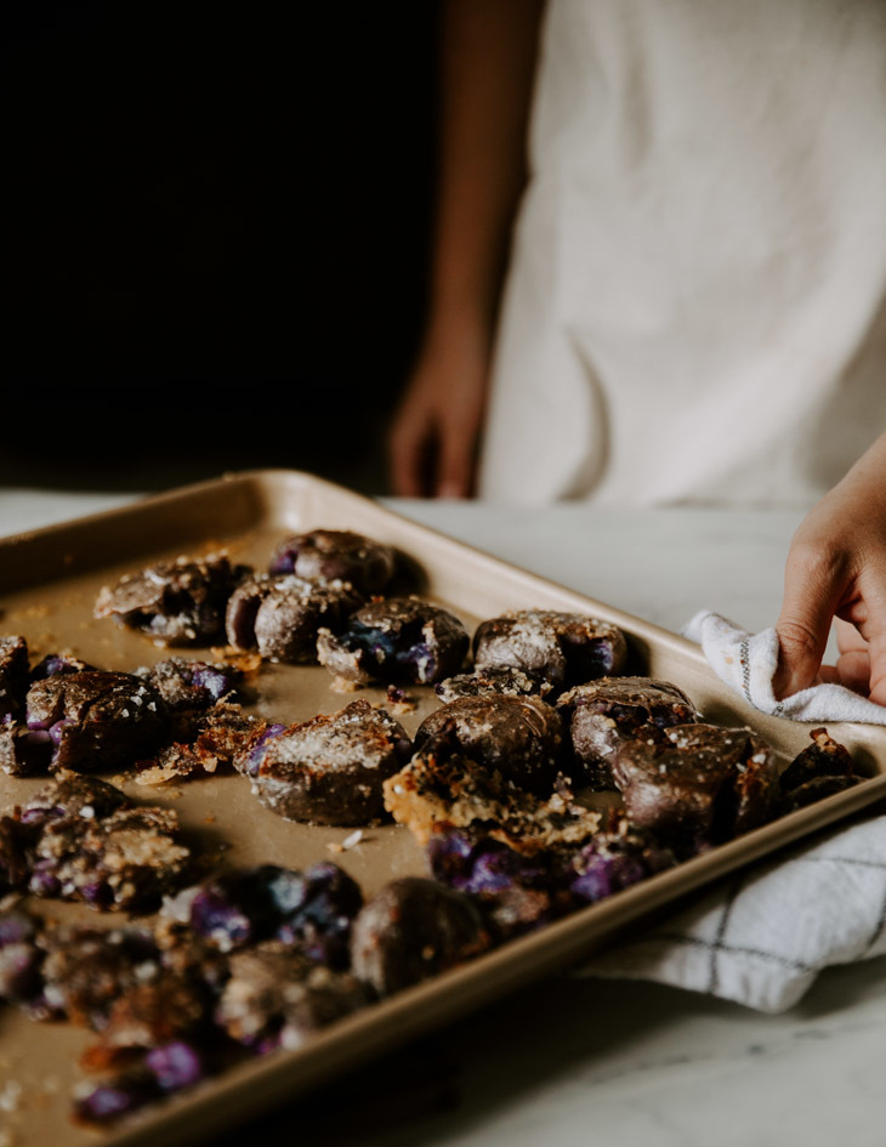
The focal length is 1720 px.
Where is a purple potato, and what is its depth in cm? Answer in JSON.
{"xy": [330, 766], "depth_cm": 55.2}
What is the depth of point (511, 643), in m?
0.620
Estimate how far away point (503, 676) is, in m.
0.611
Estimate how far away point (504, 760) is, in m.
0.558
